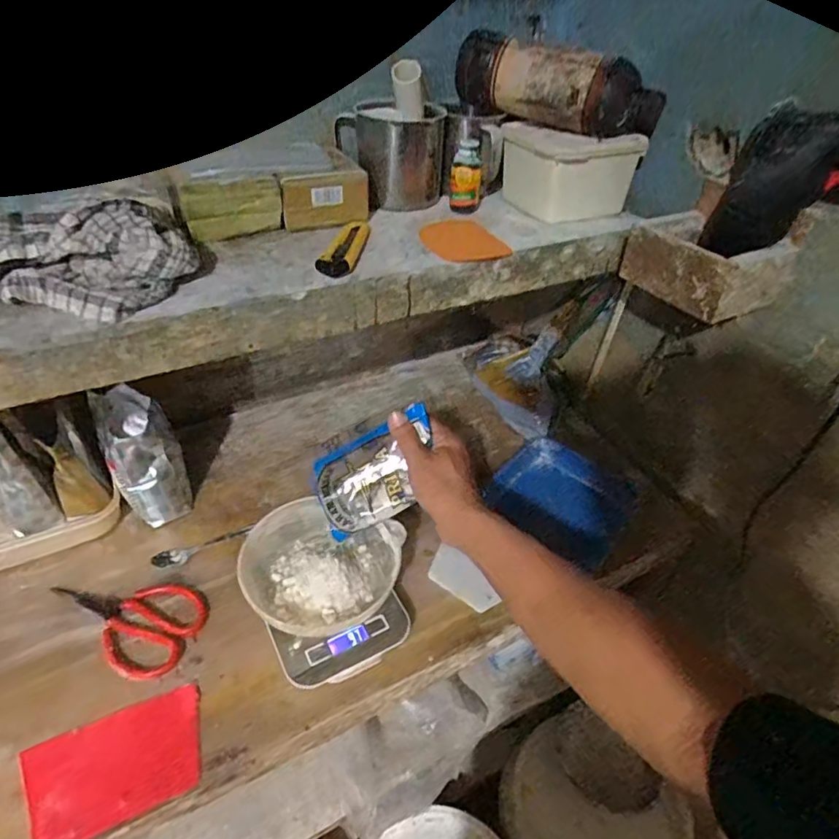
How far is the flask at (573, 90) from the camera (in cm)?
64.9
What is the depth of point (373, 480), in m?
0.553
